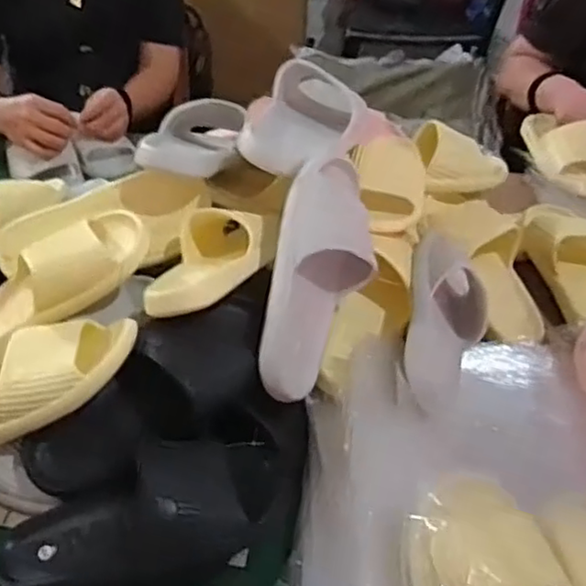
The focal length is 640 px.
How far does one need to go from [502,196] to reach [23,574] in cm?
91.7

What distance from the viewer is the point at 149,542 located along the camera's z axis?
549 millimetres

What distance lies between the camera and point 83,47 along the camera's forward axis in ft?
4.140

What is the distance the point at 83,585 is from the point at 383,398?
321mm

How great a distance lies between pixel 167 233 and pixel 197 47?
2.562 ft

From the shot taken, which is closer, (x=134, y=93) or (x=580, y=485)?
(x=580, y=485)

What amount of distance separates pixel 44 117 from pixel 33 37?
333 millimetres

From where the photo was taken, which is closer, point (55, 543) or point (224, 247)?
point (55, 543)

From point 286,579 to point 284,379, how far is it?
18.2 centimetres

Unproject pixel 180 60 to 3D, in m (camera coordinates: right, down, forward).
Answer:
(-0.220, -0.434, 1.293)

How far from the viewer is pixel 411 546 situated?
1.622 feet

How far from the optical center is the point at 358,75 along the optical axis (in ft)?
4.656

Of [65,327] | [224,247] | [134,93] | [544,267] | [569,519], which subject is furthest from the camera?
[134,93]

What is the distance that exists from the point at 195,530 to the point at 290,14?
1.774m

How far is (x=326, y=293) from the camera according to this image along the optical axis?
0.662 m

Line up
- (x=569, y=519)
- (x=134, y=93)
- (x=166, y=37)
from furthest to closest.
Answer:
(x=166, y=37), (x=134, y=93), (x=569, y=519)

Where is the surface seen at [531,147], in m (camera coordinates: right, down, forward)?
(0.366, -0.218, 1.084)

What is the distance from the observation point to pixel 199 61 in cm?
140.0

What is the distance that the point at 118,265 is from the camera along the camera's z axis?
0.636 metres

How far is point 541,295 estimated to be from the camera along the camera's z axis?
0.842 m

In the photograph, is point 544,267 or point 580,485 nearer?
point 580,485

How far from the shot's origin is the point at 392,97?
1393 millimetres

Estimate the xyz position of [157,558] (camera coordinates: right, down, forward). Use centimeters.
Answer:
(-12.2, 23.9, 54.3)
